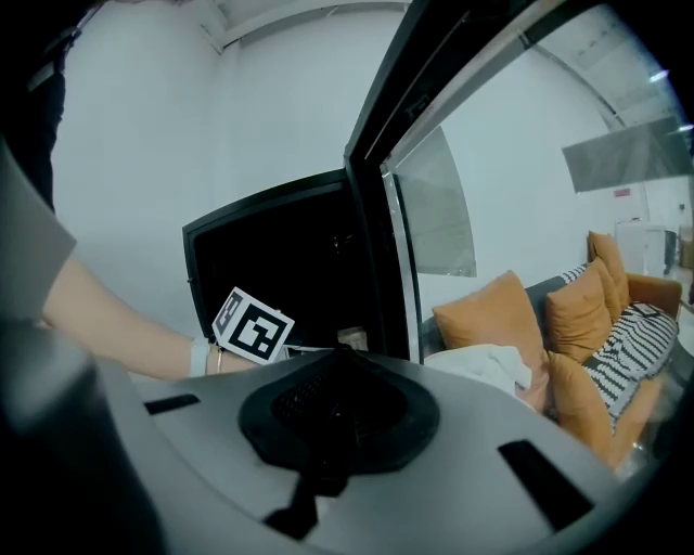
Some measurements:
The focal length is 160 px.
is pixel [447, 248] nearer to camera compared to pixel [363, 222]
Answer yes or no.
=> Yes.
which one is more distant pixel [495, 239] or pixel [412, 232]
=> pixel [495, 239]
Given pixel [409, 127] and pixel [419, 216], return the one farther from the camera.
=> pixel [419, 216]
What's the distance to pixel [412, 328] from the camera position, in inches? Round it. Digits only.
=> 6
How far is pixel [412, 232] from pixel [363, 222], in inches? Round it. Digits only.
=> 2
